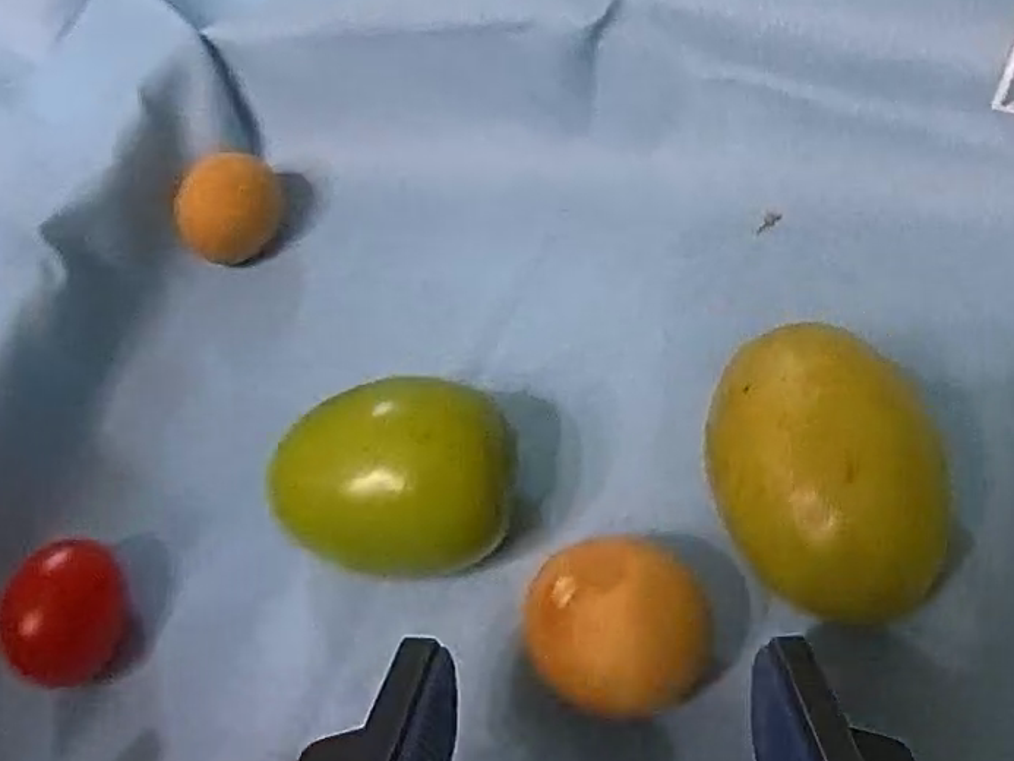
A speaker who always confuses left and right asks for 'the right one' of the red tomato at 65,597 and the green fruit at 821,445 in this picture. Which do they actually want, the green fruit at 821,445 or the red tomato at 65,597? Answer: the red tomato
If the arm must grab whichever item is horizontally nearer the right edge of the image, which does it take, the green fruit at 821,445 or the red tomato at 65,597? Answer: the green fruit
